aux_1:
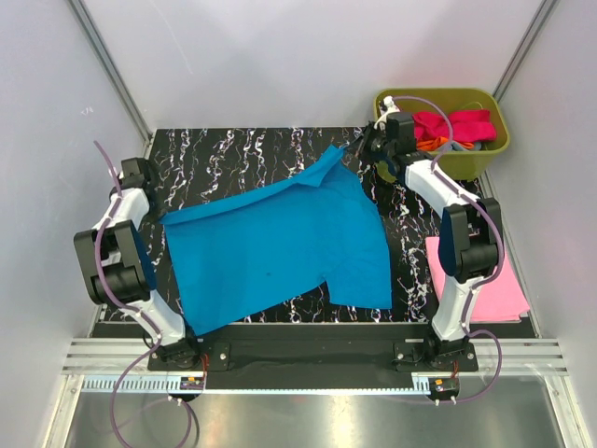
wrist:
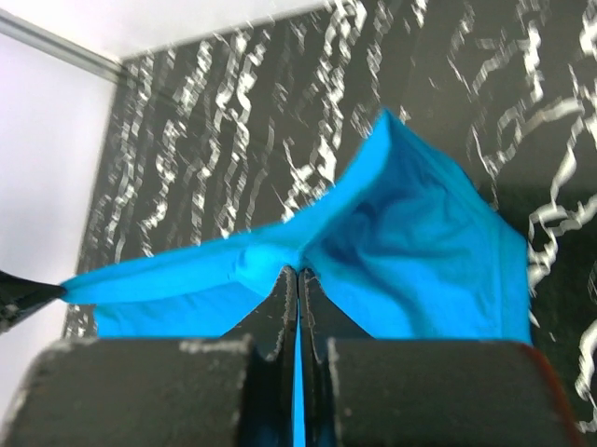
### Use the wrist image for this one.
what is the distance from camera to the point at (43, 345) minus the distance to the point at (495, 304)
~441 millimeters

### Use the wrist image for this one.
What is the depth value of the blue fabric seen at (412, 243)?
~276 millimeters

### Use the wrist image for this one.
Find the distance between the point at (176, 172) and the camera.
~526 millimeters

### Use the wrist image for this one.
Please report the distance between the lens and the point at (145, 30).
~549 millimeters

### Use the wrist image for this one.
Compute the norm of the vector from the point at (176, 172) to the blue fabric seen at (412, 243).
~374 millimeters

